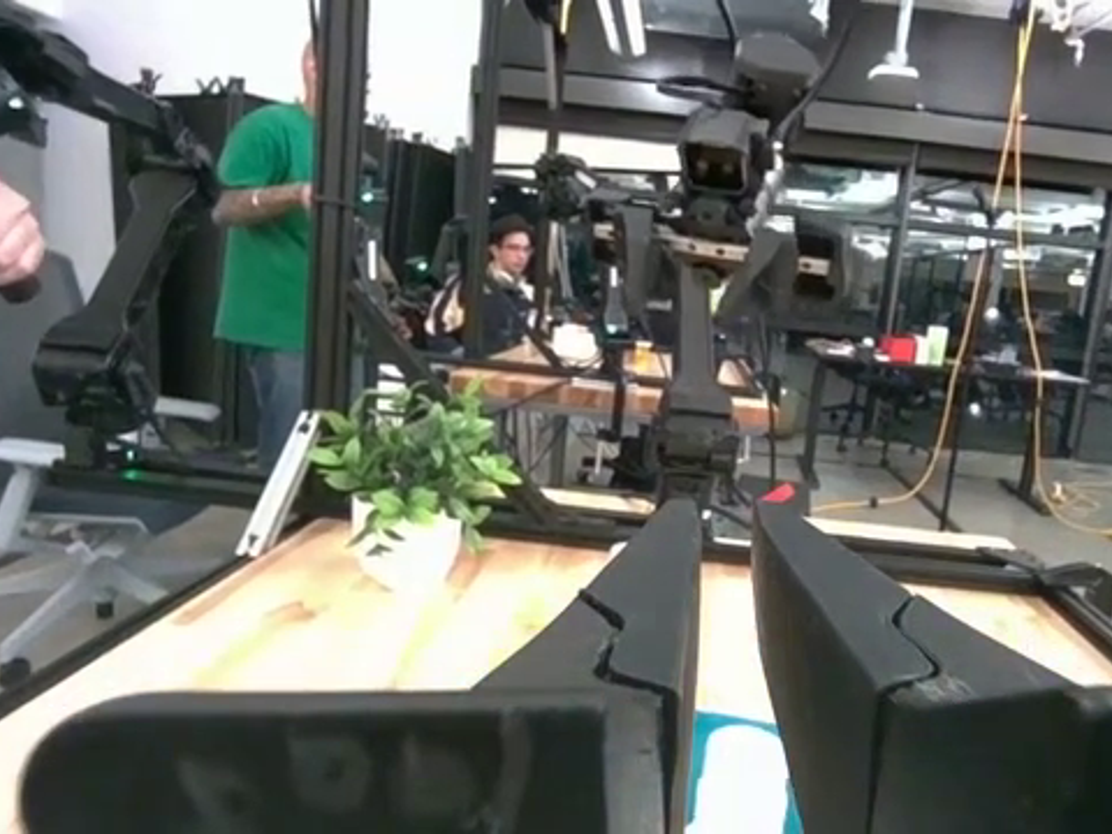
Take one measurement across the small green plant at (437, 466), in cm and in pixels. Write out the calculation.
Physical size ≈ 14.6 cm
Edge pixels: (323, 472), (511, 463)
Size in the image = √((511 - 323)² + (472 - 463)²) = 188 px
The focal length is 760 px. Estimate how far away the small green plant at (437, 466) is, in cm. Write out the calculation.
Depth = focal length · physical size / size in the image = 760 · 14.6 / 188 = 59.0 cm
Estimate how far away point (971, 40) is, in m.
4.113
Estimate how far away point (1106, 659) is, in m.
0.619
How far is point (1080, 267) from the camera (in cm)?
429.3
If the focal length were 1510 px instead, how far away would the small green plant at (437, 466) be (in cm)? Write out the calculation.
Depth = focal length · physical size / size in the image = 1510 · 14.6 / 188 = 117.3 cm
